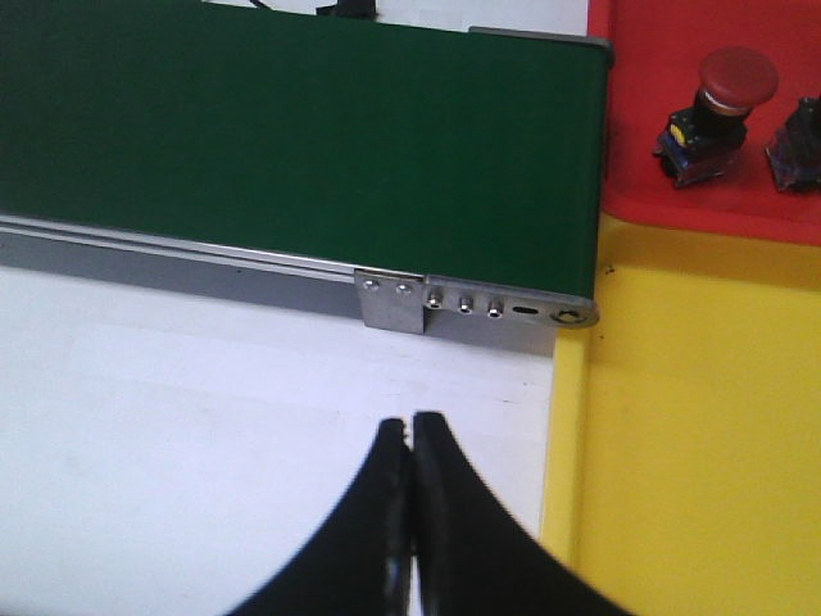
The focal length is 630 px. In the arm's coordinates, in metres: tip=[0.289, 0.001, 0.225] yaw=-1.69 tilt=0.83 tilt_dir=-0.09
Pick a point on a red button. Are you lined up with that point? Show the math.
Red button: pixel (734, 76)
Where the gripper would land if lowered straight down: (439, 559)
Error right in the image ≈ 0.154 m
Error up in the image ≈ 0.212 m
Image right, in the arm's axes = (cos(yaw), sin(yaw)) = (cos(-1.69), sin(-1.69)) = (-0.119, -0.993)
Image up, in the arm's axes = (-sin(yaw), cos(yaw)) = (0.993, -0.119)
Move = error right × image right + error up × image up = 0.154 × (-0.119, -0.993) + 0.212 × (0.993, -0.119) = (0.192, -0.178) m
New position = tip + move = (0.289, 0.001) + (0.192, -0.178) = (0.481, -0.177) m
Distance to move = √(0.192² + (-0.178)²) = 0.262 m
Lined up (within 0.02 m)? 0.262 ≥ 0.02, so no
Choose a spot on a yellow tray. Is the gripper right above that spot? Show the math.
Yellow tray: pixel (694, 425)
Where the gripper would land if lowered straight down: (439, 559)
Error right in the image ≈ 0.131 m
Error up in the image ≈ 0.061 m
Image right, in the arm's axes = (cos(yaw), sin(yaw)) = (cos(-1.69), sin(-1.69)) = (-0.119, -0.993)
Image up, in the arm's axes = (-sin(yaw), cos(yaw)) = (0.993, -0.119)
Move = error right × image right + error up × image up = 0.131 × (-0.119, -0.993) + 0.061 × (0.993, -0.119) = (0.045, -0.137) m
New position = tip + move = (0.289, 0.001) + (0.045, -0.137) = (0.334, -0.136) m
Distance to move = √(0.045² + (-0.137)²) = 0.144 m
Lined up (within 0.02 m)? 0.144 ≥ 0.02, so no
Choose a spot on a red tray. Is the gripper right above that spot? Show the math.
Red tray: pixel (640, 166)
Where the gripper would land if lowered straight down: (439, 559)
Error right in the image ≈ 0.129 m
Error up in the image ≈ 0.217 m
Image right, in the arm's axes = (cos(yaw), sin(yaw)) = (cos(-1.69), sin(-1.69)) = (-0.119, -0.993)
Image up, in the arm's axes = (-sin(yaw), cos(yaw)) = (0.993, -0.119)
Move = error right × image right + error up × image up = 0.129 × (-0.119, -0.993) + 0.217 × (0.993, -0.119) = (0.200, -0.154) m
New position = tip + move = (0.289, 0.001) + (0.200, -0.154) = (0.489, -0.153) m
Distance to move = √(0.200² + (-0.154)²) = 0.252 m
Lined up (within 0.02 m)? 0.252 ≥ 0.02, so no
